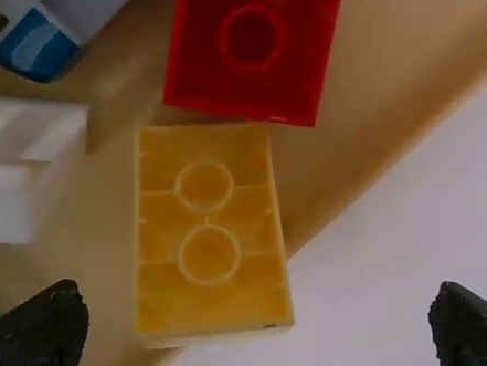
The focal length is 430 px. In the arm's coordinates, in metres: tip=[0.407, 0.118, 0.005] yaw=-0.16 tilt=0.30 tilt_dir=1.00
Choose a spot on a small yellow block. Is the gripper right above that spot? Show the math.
Small yellow block: pixel (212, 260)
Spot straight below the gripper: (256, 305)
Error right in the picture ≈ -0.010 m
Error up in the picture ≈ 0.012 m
Picture right, in the arm's axes = (cos(yaw), sin(yaw)) = (cos(-0.16), sin(-0.16)) = (0.987, -0.159)
Picture up, in the arm's axes = (-sin(yaw), cos(yaw)) = (0.159, 0.987)
Move = error right · picture right + error up · picture up = -0.010 · (0.987, -0.159) + 0.012 · (0.159, 0.987) = (-0.008, 0.013) m
Target = tip + move = (0.407, 0.118) + (-0.008, 0.013) = (0.399, 0.131) m
Length of the move = √((-0.008)² + 0.013²) = 0.015 m
Lined up (within 0.02 m)? 0.015 < 0.02, so yes
